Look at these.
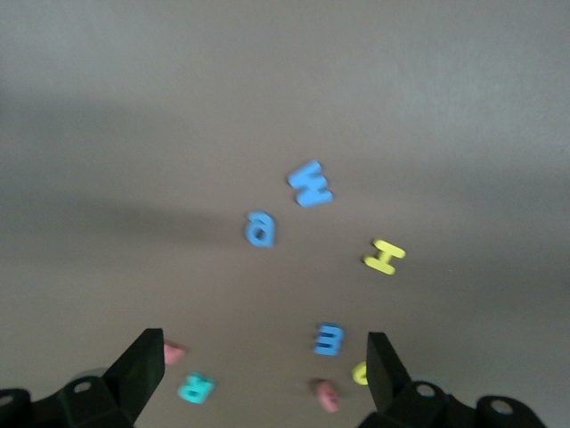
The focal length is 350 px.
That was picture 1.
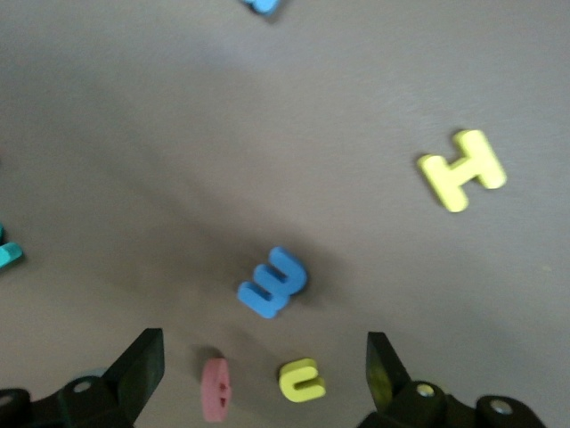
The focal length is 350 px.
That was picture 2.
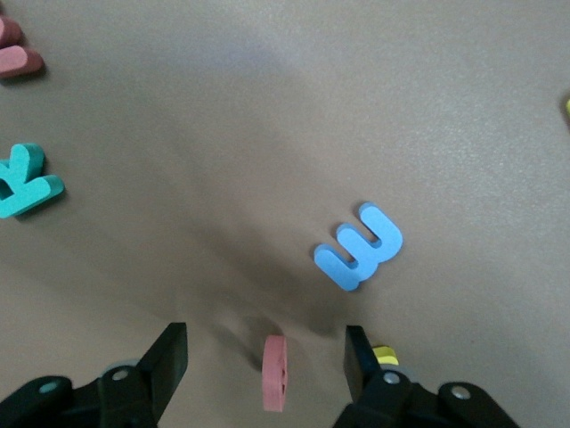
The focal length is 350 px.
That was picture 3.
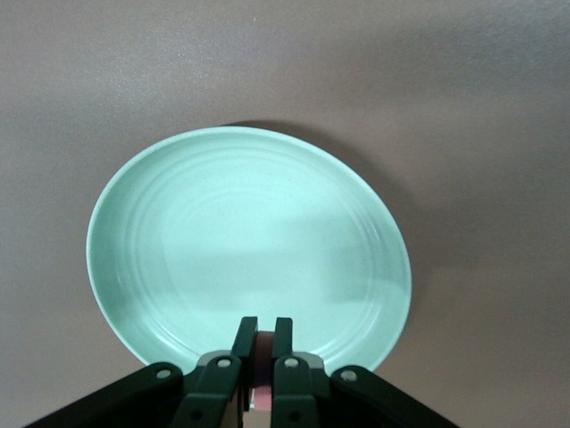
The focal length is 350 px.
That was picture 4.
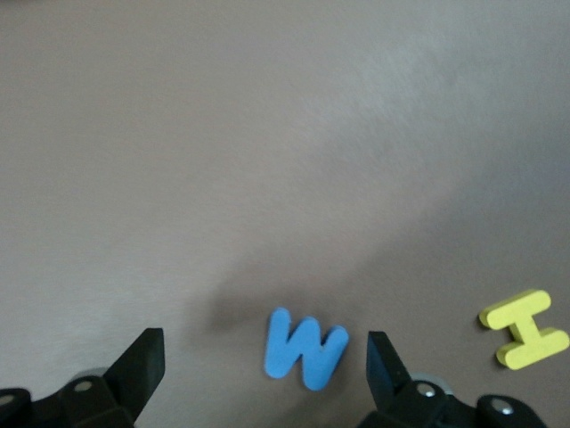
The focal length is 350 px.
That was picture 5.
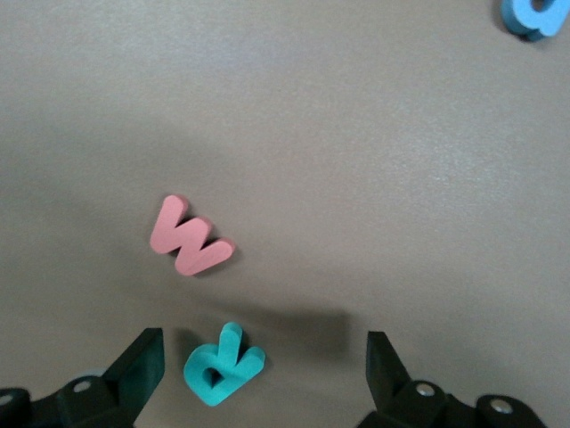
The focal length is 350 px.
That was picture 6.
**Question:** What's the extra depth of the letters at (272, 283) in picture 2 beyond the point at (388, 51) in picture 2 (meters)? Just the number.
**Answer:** 0.027

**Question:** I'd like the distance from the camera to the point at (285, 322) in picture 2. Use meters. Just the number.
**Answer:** 0.199

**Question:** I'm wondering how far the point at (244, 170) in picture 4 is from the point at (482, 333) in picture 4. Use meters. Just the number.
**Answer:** 0.196

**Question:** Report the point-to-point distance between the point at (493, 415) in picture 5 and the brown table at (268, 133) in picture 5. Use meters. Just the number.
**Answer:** 0.144

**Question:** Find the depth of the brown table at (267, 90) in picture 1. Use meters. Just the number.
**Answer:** 0.296

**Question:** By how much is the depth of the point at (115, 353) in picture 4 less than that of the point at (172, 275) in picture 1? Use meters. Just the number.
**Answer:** 0.062

